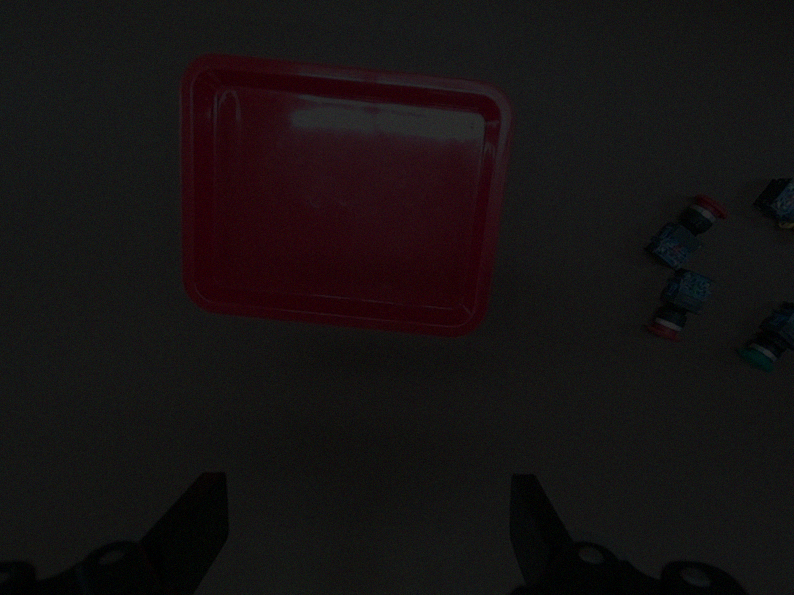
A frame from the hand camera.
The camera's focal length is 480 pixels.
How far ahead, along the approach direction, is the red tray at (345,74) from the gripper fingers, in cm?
About 32.9 centimeters
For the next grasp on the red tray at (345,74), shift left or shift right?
Left
